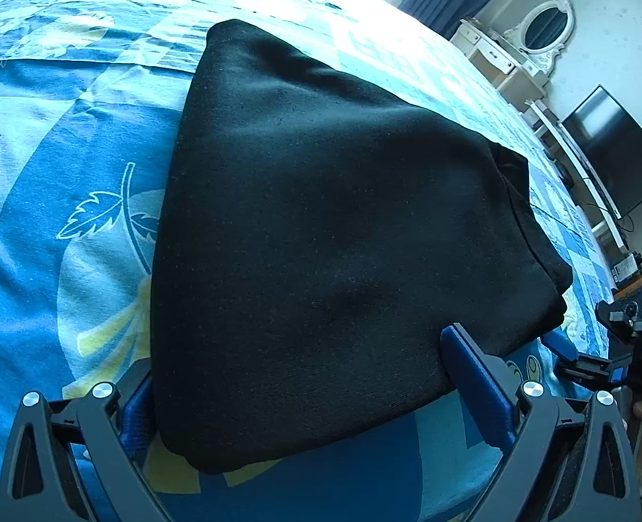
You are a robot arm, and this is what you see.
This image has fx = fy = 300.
Question: For this image, determine the depth of the spot at (426,64). Answer in centimeters. Number only.
Answer: 53.0

Question: Estimate the distance from the camera to the spot at (287,63). Answer in centimeters. Number only.
Answer: 15.3

Question: What distance separates the spot at (244,411) from the camera? Answer in centimeters. Number only.
Answer: 6.7

Question: Which one's further back, the spot at (510,317) or the spot at (474,358)?
Answer: spot at (510,317)

Question: I'd like the distance from the camera to the spot at (490,313). Answer in centimeters. Number only.
Answer: 13.3

Question: Find the distance between the spot at (153,144) and the camera. Answer in centimeters. Number only.
Answer: 14.0

